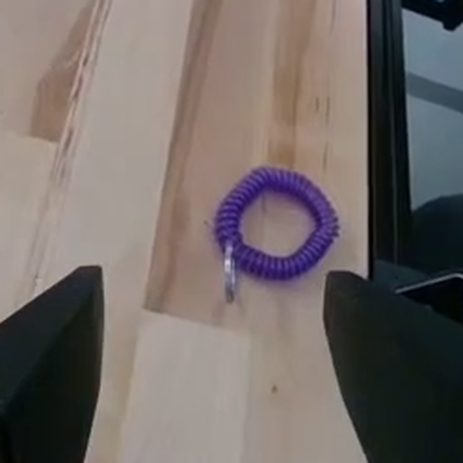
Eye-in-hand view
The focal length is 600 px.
width (the purple coil): 44 millimeters.
estimated depth of the purple coil: 251 millimeters.
